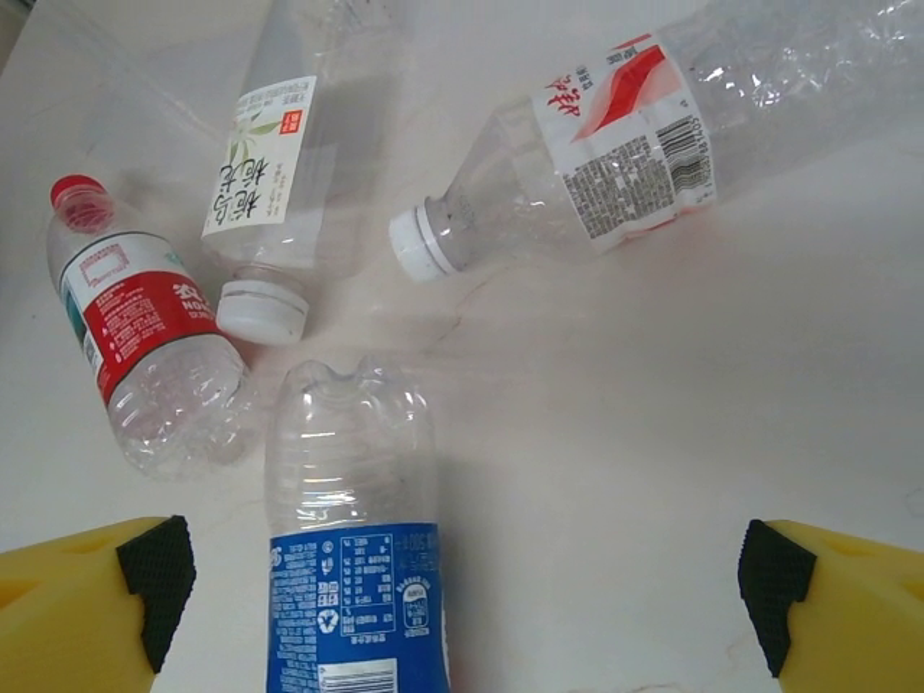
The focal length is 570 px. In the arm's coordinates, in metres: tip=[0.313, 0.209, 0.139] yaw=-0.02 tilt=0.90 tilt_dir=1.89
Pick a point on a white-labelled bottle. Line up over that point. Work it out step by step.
White-labelled bottle: pixel (674, 123)
Where the gripper would land: (600, 556)
Error right in the picture ≈ 0.043 m
Error up in the picture ≈ 0.128 m
Picture right, in the arm's axes = (cos(yaw), sin(yaw)) = (cos(-0.02), sin(-0.02)) = (1.000, -0.020)
Picture up, in the arm's axes = (-sin(yaw), cos(yaw)) = (0.020, 1.000)
Move = error right × picture right + error up × picture up = 0.043 × (1.000, -0.020) + 0.128 × (0.020, 1.000) = (0.046, 0.127) m
Target = tip + move = (0.313, 0.209) + (0.046, 0.127) = (0.359, 0.336) m
Length of the move = √(0.046² + 0.127²) = 0.135 m
Already lined up (within 0.02 m)? 0.135 ≥ 0.02, so no
